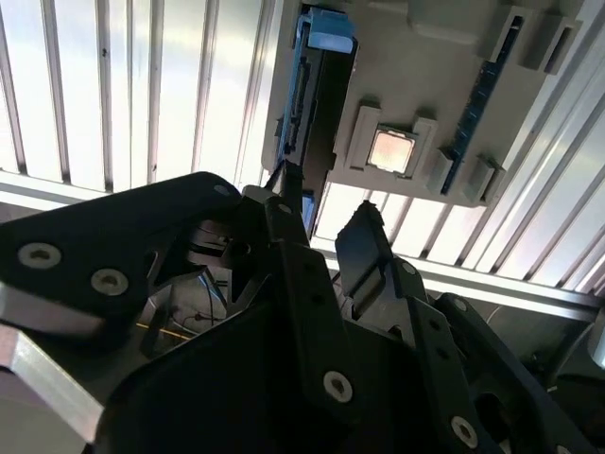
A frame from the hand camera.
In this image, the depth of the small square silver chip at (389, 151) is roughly 0.313 m.
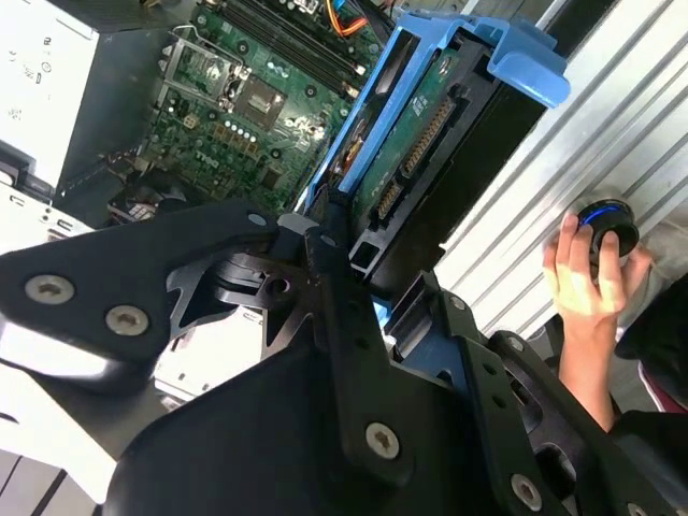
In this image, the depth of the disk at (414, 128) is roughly 0.131 m.
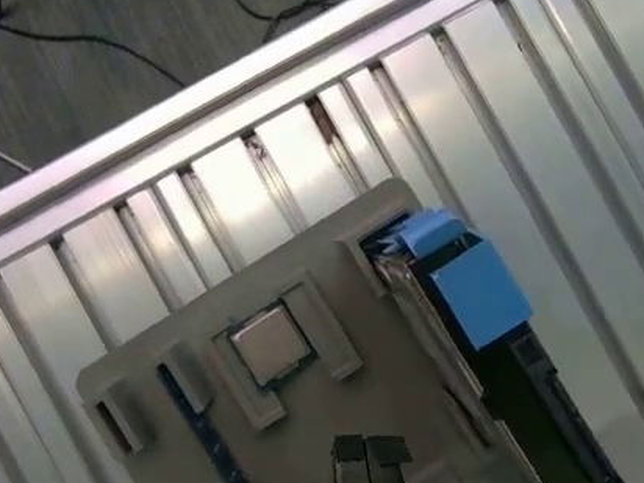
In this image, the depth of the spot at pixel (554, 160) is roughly 0.343 m.
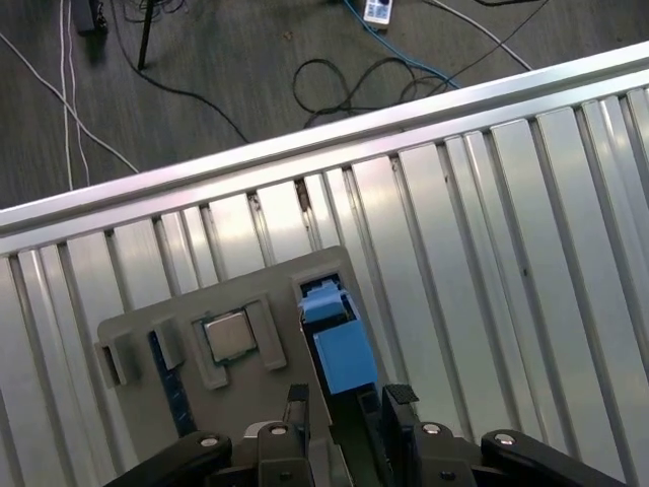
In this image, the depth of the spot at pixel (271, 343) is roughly 0.308 m.
